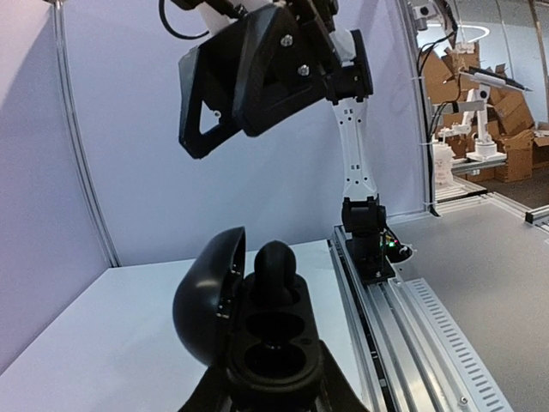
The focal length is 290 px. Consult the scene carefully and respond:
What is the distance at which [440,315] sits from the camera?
387mm

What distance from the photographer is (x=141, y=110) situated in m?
0.76

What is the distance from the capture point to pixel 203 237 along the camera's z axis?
0.84 metres

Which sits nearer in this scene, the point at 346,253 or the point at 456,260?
the point at 456,260

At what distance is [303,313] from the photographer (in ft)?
0.27

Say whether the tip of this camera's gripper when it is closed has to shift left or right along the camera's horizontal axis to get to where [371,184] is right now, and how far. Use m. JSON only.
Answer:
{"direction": "right", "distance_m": 0.186}

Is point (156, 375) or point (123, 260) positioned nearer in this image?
point (156, 375)

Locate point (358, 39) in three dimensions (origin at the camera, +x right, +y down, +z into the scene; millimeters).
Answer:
(155, -292, 457)

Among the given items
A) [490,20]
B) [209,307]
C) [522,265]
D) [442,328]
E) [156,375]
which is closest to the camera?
[209,307]

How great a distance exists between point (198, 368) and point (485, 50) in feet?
16.27

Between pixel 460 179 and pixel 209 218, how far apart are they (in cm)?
94.9

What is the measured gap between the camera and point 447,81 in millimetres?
2913

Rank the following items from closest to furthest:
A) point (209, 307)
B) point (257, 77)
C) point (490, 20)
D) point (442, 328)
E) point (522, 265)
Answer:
point (209, 307)
point (257, 77)
point (442, 328)
point (522, 265)
point (490, 20)

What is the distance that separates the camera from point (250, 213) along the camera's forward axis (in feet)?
2.68

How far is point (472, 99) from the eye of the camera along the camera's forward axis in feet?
2.28

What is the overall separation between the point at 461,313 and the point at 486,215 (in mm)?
423

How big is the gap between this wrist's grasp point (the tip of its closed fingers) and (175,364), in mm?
412

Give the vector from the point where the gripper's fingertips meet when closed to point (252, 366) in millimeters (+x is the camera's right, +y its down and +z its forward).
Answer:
(-5, -13, -30)

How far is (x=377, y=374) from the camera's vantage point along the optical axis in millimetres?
322

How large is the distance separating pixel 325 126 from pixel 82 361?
0.78 metres

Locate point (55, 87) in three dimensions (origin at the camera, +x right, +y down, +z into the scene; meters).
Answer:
(-0.688, -0.360, 0.700)

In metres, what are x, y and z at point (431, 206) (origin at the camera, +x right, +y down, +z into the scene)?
(0.471, 0.014, 0.780)

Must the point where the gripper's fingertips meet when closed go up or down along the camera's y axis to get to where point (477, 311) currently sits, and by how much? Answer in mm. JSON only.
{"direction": "down", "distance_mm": 123}

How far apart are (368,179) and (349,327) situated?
0.883ft

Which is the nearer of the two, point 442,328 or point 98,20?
point 442,328

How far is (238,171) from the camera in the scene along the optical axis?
0.79m

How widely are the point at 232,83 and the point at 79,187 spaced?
2.809 ft
